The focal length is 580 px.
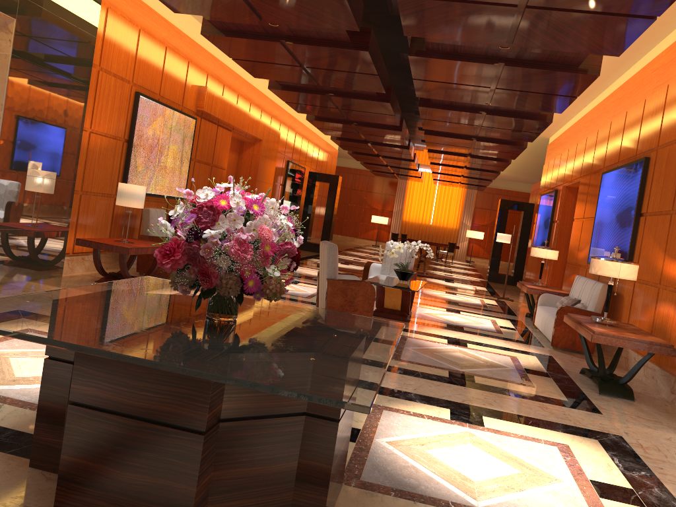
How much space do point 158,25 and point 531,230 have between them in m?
15.3

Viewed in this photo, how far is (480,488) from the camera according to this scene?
3.05 meters

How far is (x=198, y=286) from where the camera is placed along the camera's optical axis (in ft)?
8.32

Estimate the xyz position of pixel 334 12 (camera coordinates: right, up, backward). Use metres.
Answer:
(-0.04, 2.17, -5.85)

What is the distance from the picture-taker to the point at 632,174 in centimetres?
765

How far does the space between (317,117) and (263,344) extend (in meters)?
11.1

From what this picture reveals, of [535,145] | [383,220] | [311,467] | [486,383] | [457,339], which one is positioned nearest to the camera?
[311,467]

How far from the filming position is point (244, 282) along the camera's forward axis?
2.43 meters

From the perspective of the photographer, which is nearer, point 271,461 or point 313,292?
point 271,461

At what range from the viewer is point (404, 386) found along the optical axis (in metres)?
4.74

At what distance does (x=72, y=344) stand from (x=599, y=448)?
3.52m

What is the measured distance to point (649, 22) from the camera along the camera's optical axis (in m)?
4.89

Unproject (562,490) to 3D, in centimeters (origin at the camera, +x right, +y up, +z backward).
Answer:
(122, -142, -318)

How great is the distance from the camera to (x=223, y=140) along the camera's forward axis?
1174 cm

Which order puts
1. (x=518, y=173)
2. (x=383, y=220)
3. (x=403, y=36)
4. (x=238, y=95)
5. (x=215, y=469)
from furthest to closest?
(x=383, y=220) → (x=518, y=173) → (x=238, y=95) → (x=403, y=36) → (x=215, y=469)

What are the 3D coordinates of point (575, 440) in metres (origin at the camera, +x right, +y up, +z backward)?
(1.65, -1.46, -4.05)

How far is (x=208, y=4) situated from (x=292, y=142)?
1050 centimetres

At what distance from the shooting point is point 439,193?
95.4 ft

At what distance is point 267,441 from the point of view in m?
2.25

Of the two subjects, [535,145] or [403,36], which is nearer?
[403,36]

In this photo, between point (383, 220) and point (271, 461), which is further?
point (383, 220)

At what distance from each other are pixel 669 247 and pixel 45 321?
6064 mm

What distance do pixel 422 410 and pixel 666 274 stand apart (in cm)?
351
